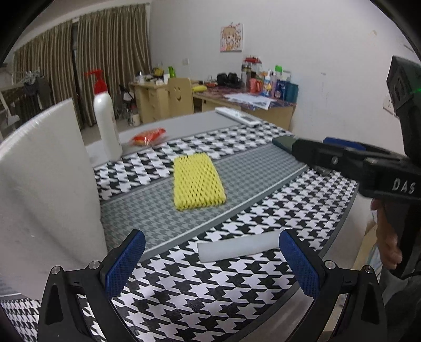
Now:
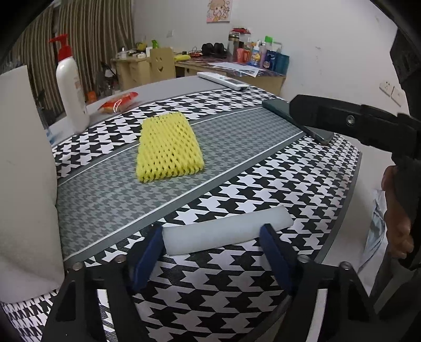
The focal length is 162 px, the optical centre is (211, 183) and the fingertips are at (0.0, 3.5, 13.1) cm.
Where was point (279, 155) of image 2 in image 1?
[284, 189]
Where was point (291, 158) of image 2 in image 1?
[294, 191]
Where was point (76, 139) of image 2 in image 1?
[112, 166]
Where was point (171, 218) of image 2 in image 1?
[202, 236]
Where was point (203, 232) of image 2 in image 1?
[225, 247]
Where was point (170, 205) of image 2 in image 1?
[201, 228]
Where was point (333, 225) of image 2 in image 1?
[325, 243]
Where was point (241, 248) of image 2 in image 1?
[252, 258]
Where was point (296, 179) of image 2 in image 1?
[296, 208]
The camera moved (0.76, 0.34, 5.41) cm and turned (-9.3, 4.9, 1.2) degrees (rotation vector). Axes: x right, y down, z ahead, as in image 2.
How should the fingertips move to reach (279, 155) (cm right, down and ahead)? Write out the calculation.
Same point in image 1: (284, 189)
Lens distortion: too large to triangulate
Estimated depth ≈ 19.0 cm
Right of the camera ≈ 8.5 cm
Down from the camera ≈ -3.5 cm
Offset = (right, down, depth) - fingertips = (8.5, -3.5, 19.0) - (0.0, 3.5, 13.1) = (8.5, -7.0, 5.9) cm
Between the fingers? no
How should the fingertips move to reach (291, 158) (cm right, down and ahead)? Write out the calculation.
Same point in image 1: (294, 191)
Lens distortion: too large to triangulate
Estimated depth ≈ 18.9 cm
Right of the camera ≈ 10.2 cm
Down from the camera ≈ -3.2 cm
Offset = (right, down, depth) - fingertips = (10.2, -3.2, 18.9) - (0.0, 3.5, 13.1) = (10.2, -6.7, 5.8) cm
Between the fingers? no
